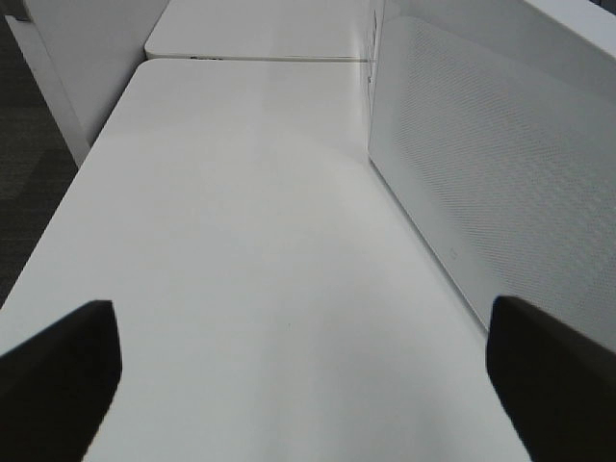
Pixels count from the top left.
What distance is there between point [20, 195] and point [236, 110]? (in inches) Leave out the unit. Answer: 48.6
point [603, 233] vs point [283, 50], which is further away Answer: point [283, 50]
distance from point [20, 116] to point [510, 429]? (in inches) Leave out the unit. Answer: 78.3
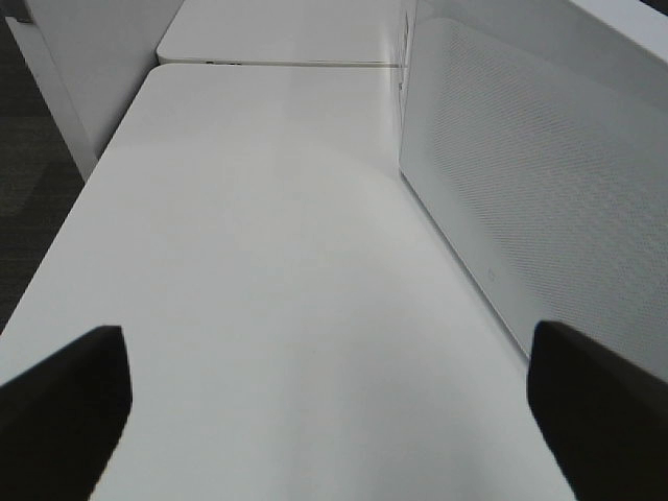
What distance is there between point [613, 455] and point [480, 297]? (in inches) Leave out the unit. Answer: 13.2
point [480, 297] vs point [64, 113], which is further away Answer: point [64, 113]
distance from point [89, 191] to point [196, 251]? (in inches) Leave out the unit. Answer: 6.0
